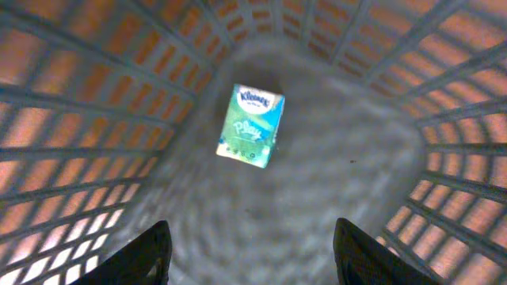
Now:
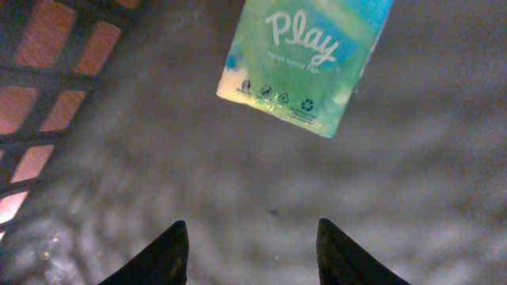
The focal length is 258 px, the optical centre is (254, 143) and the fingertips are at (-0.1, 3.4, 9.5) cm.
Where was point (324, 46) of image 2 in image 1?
[256, 133]
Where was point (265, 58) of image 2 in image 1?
[234, 139]
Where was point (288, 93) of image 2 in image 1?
[244, 151]
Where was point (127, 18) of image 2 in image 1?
[177, 127]
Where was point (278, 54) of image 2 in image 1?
[239, 137]
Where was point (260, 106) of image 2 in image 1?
[234, 157]
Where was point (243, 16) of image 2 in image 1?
[225, 124]
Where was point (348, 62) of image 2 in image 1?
[267, 138]
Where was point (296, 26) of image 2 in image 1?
[245, 126]
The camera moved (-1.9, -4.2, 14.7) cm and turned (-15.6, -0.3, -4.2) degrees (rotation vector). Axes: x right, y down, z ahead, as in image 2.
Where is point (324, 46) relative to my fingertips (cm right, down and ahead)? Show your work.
Match in image 1: (256, 133)
Lens distortion: small
Corrected for the turn = (256, 133) rotated by (15.6, 0.3, 4.2) degrees = (261, 60)
Parallax in x = 261 − 324 = -63 px
Pixels from centre = 261 − 254 = 7 px
Depth = (focal length × move right − pixels from centre × move ahead) / parallax = (258 × (-1.9) − 7 × 14.7) / (-63) = (-490.2 − 102.9) / (-63) = -593.1 / (-63) = 9.4 cm
Right of the camera = (x − centre x) × depth / focal length = (324 − 254) × 9.4 / 258 = 2.6 cm
Down from the camera = (y − centre y) × depth / focal length = (46 − 143) × 9.4 / 258 = -3.5 cm
Offset = (right, down, depth) − fingertips = (2.6, -3.5, 9.4) − (-0.1, 3.4, 9.5) = (2.7, -6.9, -0.1) cm
Is that point where the fingertips would close? no
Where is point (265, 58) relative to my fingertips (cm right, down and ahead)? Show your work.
Match in image 1: (234, 139)
Lens distortion: small
Corrected for the turn = (234, 139) rotated by (15.6, 0.3, 4.2) degrees = (238, 65)
Parallax in x = 238 − 265 = -27 px
Pixels from centre = 238 − 254 = -16 px
Depth = (focal length × move right − pixels from centre × move ahead) / parallax = (258 × (-1.9) − (-16) × 14.7) / (-27) = (-490.2 − (-235.2)) / (-27) = -255 / (-27) = 9.4 cm
Right of the camera = (x − centre x) × depth / focal length = (265 − 254) × 9.4 / 258 = 0.4 cm
Down from the camera = (y − centre y) × depth / focal length = (58 − 143) × 9.4 / 258 = -3.1 cm
Offset = (right, down, depth) − fingertips = (0.4, -3.1, 9.4) − (-0.1, 3.4, 9.5) = (0.5, -6.5, -0.1) cm
Is that point where the fingertips would close? no
